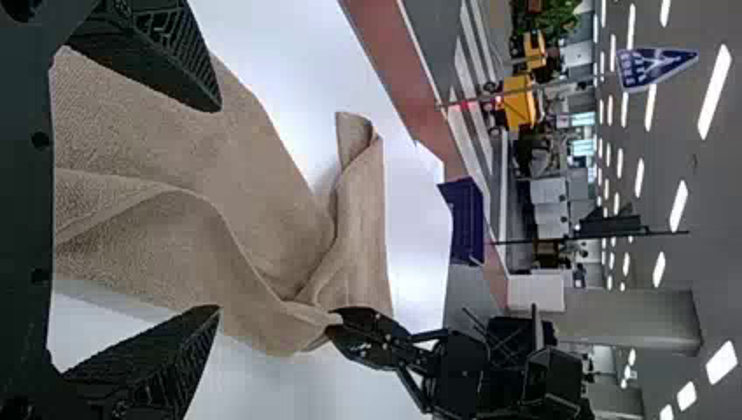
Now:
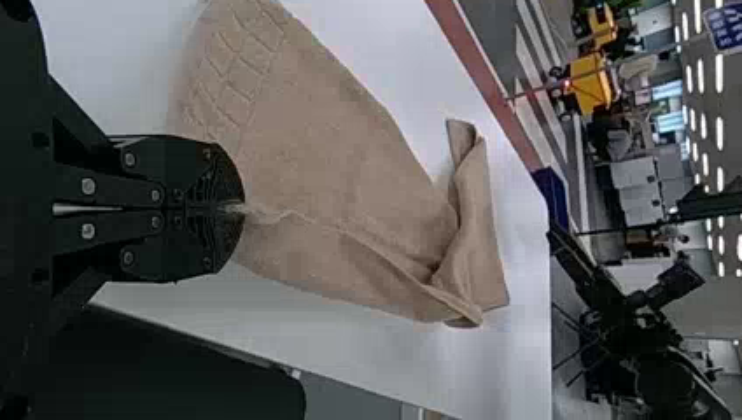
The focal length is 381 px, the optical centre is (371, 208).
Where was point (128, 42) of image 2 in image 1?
out of view
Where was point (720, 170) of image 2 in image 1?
[617, 195]
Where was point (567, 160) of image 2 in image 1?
[492, 172]
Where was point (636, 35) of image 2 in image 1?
[562, 65]
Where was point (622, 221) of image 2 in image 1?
[534, 234]
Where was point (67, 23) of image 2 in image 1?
out of view
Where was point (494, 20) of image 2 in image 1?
[436, 26]
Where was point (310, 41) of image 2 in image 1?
out of view
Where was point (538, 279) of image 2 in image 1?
[434, 295]
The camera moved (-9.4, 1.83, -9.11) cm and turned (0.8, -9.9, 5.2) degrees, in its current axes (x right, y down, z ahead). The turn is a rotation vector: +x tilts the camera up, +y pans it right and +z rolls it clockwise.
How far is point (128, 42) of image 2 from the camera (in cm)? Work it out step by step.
In image 1: out of view, so can't triangulate
Depth ≈ 25.0 cm
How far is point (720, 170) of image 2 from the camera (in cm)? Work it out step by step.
In image 1: (617, 195)
Lens distortion: small
Without the rotation = (617, 195) rotated by (-0.8, 9.9, -5.2) degrees = (720, 170)
Shift in x = 720 - 720 = 0 px, too small to triangulate
Depth ≈ 690.5 cm
